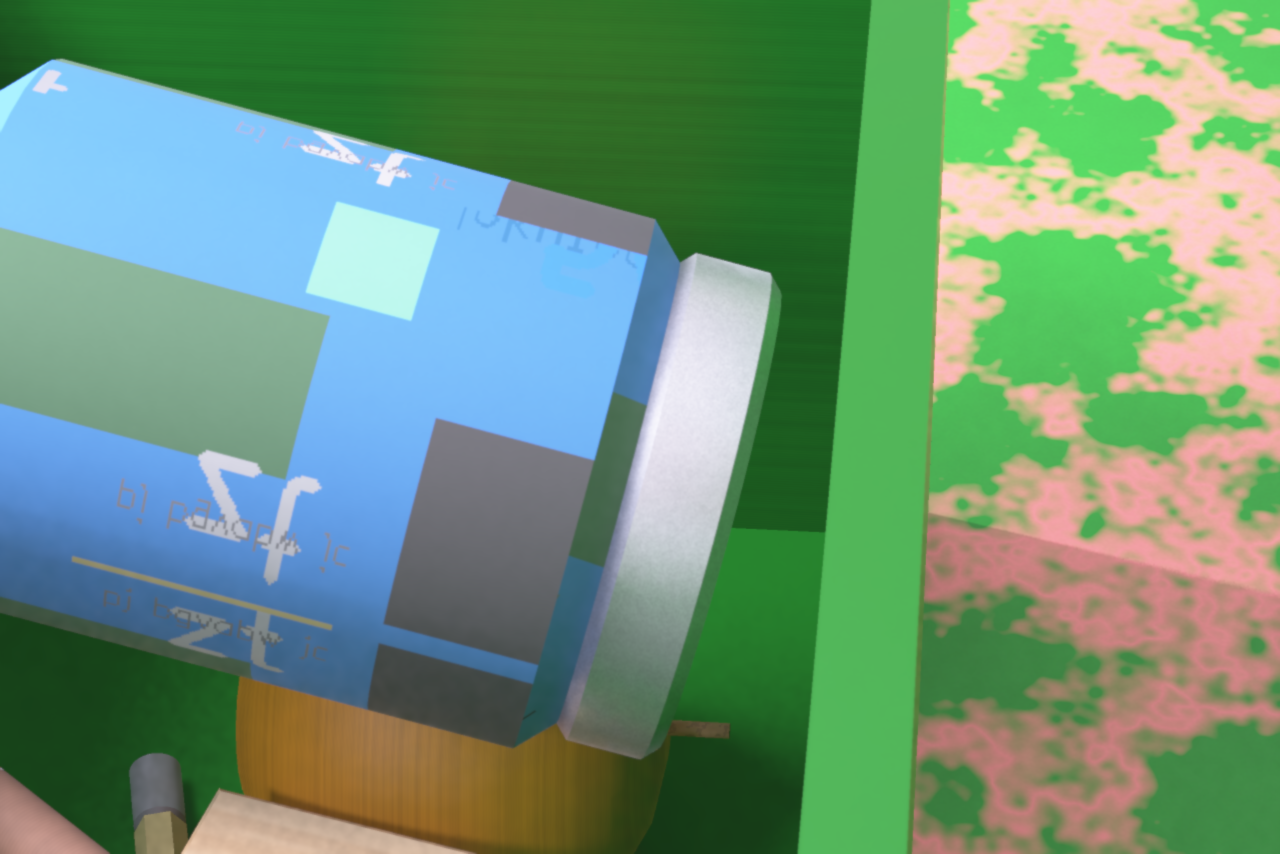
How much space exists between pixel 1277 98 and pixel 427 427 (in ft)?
1.19

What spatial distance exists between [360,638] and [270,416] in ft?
0.11

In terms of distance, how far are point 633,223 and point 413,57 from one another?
11.4 cm

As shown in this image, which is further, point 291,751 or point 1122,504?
point 1122,504

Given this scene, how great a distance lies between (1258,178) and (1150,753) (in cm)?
18.4

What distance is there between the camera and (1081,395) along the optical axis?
601 mm

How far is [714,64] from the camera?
19.65 inches

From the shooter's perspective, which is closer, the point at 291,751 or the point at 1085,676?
the point at 291,751

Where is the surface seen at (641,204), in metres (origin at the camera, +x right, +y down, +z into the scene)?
(0.000, -0.040, 0.520)

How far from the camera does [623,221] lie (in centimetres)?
40.3

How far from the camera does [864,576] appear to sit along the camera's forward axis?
0.32 metres

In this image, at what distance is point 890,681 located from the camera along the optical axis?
30.3 centimetres

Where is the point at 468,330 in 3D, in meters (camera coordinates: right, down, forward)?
(-0.023, -0.013, 0.380)

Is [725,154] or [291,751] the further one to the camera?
[725,154]

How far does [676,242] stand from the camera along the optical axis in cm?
52.5

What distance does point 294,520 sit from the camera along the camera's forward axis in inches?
14.89

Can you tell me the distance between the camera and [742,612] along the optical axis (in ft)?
1.81

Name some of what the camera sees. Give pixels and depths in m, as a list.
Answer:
- jar (361, 415): 0.376 m
